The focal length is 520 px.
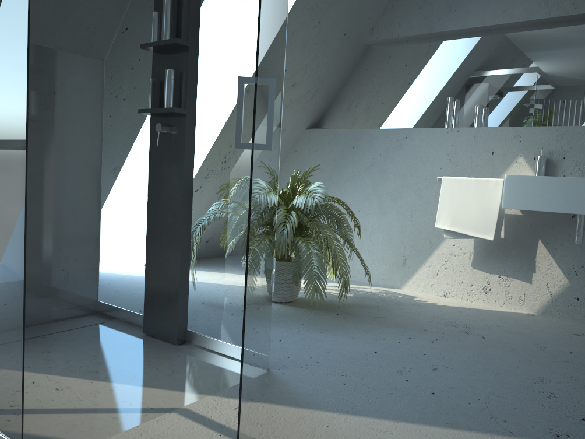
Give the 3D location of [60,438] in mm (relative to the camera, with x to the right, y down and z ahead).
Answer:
(-679, 641, 1508)

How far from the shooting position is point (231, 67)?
87.3 inches

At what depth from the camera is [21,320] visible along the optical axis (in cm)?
132

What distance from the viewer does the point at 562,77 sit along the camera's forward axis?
3.38 meters

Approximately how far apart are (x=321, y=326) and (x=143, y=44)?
1685mm

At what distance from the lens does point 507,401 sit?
196cm

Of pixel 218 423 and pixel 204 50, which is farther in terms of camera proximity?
pixel 204 50

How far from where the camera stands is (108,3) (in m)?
2.56

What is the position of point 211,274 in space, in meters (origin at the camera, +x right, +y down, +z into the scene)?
(-0.37, 0.25, 2.33)

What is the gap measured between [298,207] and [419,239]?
1.10 metres

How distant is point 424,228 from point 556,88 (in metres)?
1.27

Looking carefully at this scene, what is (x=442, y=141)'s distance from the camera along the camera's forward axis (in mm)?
3743

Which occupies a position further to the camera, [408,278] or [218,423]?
[408,278]

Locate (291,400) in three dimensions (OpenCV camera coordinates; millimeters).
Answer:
(-5, 651, 1860)

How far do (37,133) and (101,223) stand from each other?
57 centimetres

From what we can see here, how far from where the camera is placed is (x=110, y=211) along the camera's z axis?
9.09 ft

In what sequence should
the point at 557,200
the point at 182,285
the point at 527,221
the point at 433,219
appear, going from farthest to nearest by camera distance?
1. the point at 433,219
2. the point at 527,221
3. the point at 557,200
4. the point at 182,285

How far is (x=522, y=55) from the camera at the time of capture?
352cm

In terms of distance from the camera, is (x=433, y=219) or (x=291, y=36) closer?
(x=291, y=36)

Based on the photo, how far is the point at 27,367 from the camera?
80.3 inches

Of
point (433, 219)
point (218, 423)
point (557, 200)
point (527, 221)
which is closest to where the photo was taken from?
point (218, 423)

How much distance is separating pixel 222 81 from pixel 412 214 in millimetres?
2118

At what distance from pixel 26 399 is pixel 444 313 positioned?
7.92 feet
